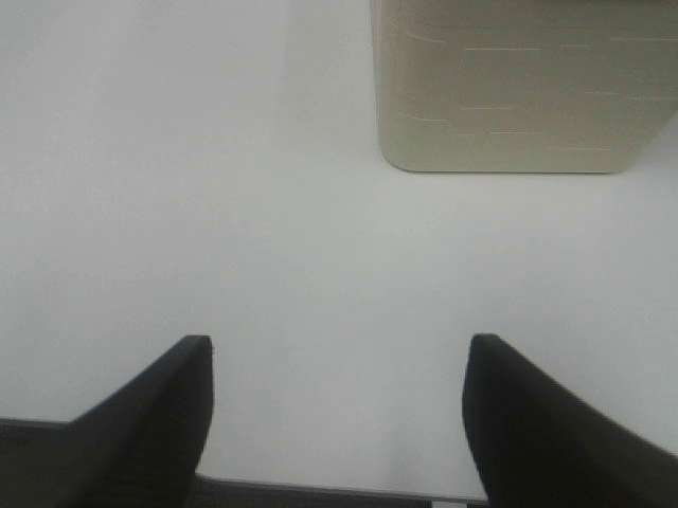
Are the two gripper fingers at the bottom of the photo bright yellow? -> No, they are black.
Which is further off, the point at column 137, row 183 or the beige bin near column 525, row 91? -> the point at column 137, row 183
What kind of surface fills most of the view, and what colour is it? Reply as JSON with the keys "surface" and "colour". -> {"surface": "smooth flat tabletop", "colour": "white"}
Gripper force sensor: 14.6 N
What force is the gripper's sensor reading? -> The gripper force sensor reads 14.6 N.
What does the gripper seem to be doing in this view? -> Approaching a container with open fingers
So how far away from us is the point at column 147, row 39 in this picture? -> about 505 mm
